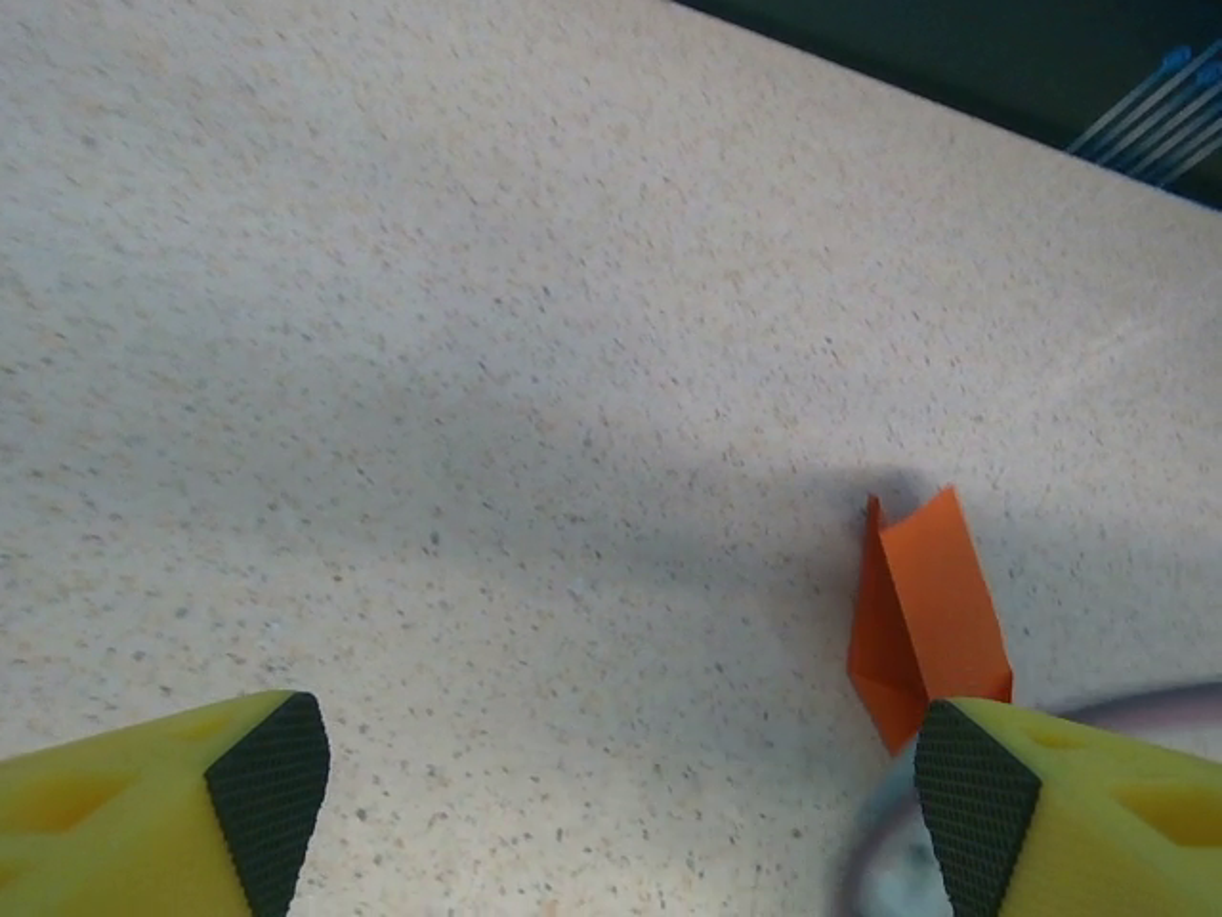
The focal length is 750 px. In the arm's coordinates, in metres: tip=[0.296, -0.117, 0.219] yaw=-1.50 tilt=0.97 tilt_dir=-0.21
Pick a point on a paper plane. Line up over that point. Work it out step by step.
Paper plane: at (930, 602)
Spot straight below the gripper: (410, 779)
Offset right in the picture ≈ 0.226 m
Offset up in the picture ≈ 0.080 m
Picture right, in the arm's axes = (cos(yaw), sin(yaw)) = (cos(-1.50), sin(-1.50)) = (0.071, -0.997)
Picture up, in the arm's axes = (-sin(yaw), cos(yaw)) = (0.997, 0.071)
Move = offset right × picture right + offset up × picture up = 0.226 × (0.071, -0.997) + 0.080 × (0.997, 0.071) = (0.096, -0.220) m
Goal = tip + move = (0.296, -0.117) + (0.096, -0.220) = (0.392, -0.337) m
Distance to move = √(0.096² + (-0.220)²) = 0.240 m
Lined up before the move (within 0.02 m)? 0.240 ≥ 0.02, so no
